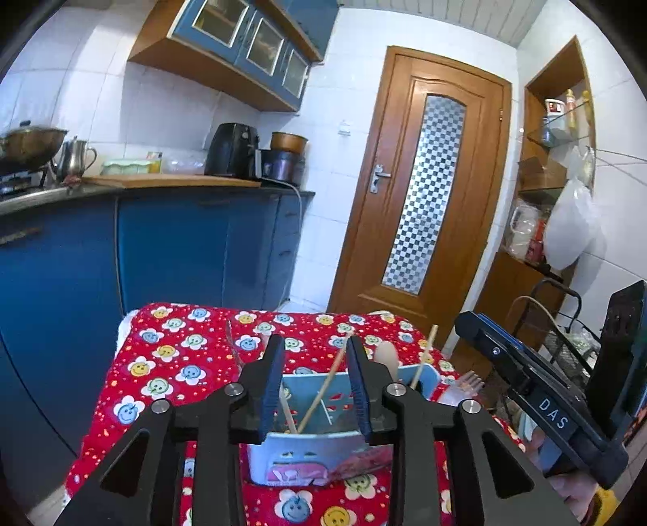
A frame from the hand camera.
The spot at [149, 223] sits 534mm from the camera.
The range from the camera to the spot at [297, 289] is 1765mm.
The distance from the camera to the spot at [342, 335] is 459mm.
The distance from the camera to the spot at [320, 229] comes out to 1594mm.
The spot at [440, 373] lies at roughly 396mm from the camera.
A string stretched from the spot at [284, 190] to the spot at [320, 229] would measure 470mm.
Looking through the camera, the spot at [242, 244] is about 1015mm away.
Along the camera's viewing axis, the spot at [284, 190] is 1176mm out.
